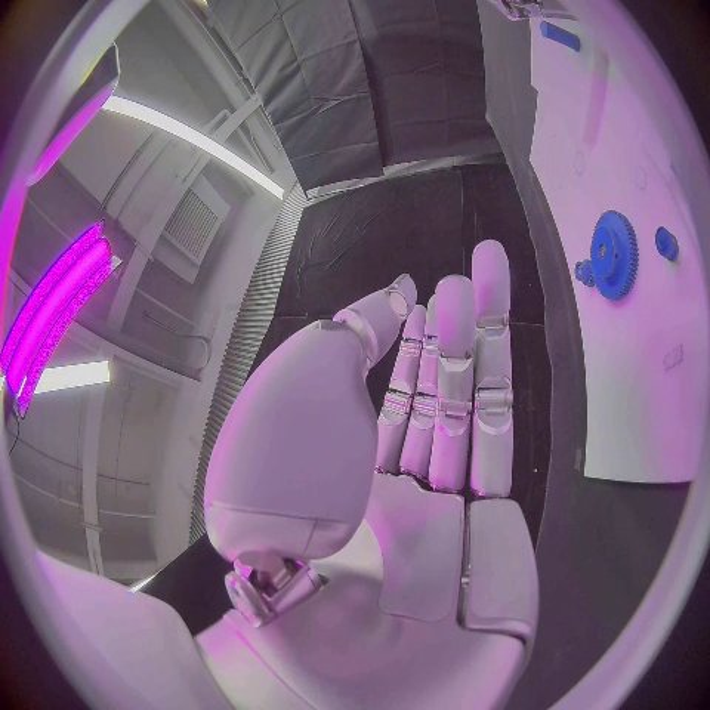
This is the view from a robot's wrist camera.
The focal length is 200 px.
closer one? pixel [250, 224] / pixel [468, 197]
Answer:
Pixel [468, 197].
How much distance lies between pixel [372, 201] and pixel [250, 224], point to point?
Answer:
Approximately 1.39 meters.
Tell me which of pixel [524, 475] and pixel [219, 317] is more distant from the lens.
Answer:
Pixel [219, 317].
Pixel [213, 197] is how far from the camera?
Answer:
Approximately 1.43 meters.
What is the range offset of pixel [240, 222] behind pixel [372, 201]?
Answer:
Approximately 0.65 meters.
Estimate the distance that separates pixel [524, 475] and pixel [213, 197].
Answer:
Approximately 2.64 meters.
